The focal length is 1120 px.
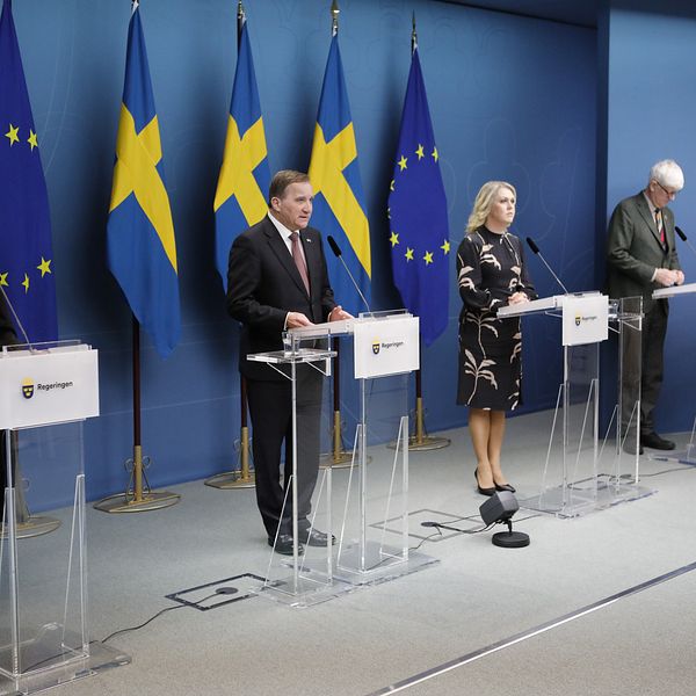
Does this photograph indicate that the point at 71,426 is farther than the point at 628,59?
No

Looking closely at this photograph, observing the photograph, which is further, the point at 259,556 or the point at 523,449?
the point at 523,449

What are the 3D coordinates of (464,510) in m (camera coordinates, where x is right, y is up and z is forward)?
(0.60, -0.84, 5.76)

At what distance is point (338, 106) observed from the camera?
6871 millimetres

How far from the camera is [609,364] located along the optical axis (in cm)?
763

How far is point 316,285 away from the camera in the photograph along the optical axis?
4.97 meters

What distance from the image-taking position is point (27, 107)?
5.45 meters

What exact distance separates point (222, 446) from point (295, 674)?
3180 millimetres

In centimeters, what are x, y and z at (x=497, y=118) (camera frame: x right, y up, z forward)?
(111, 171, 834)

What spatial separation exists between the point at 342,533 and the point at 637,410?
2.32 meters

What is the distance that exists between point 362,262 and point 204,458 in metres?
1.54

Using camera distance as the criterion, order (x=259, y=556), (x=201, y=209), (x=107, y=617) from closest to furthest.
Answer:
(x=107, y=617) < (x=259, y=556) < (x=201, y=209)

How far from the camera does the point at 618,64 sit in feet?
24.5

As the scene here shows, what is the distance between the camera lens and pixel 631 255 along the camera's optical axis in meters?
7.32

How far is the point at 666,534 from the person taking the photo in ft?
17.5

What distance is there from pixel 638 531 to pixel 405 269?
259 centimetres

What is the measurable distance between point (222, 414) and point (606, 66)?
11.3ft

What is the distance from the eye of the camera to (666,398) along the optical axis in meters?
7.83

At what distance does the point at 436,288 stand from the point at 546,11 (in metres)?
2.46

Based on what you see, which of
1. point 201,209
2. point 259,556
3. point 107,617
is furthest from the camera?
point 201,209

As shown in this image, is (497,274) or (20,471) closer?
(20,471)

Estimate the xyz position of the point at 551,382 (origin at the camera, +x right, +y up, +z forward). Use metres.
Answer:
(1.63, -0.27, 8.99)

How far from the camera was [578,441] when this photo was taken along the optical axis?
19.1 feet
